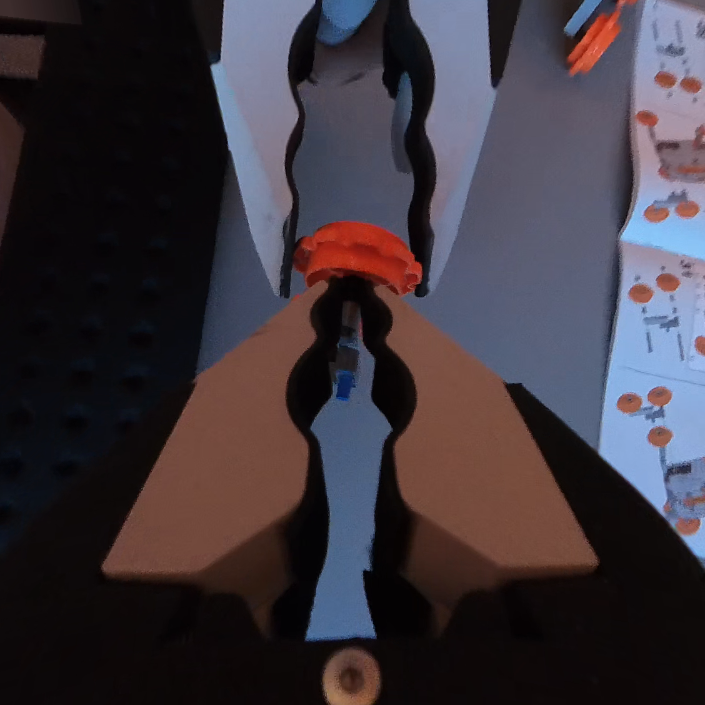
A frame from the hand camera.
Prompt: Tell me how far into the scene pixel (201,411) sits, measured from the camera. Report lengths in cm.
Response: 9.0

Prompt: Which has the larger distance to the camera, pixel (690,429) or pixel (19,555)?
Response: pixel (690,429)

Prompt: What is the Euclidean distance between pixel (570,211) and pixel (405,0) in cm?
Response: 21.6

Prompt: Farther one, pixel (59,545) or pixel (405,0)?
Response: pixel (405,0)

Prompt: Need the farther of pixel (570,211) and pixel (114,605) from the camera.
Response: pixel (570,211)

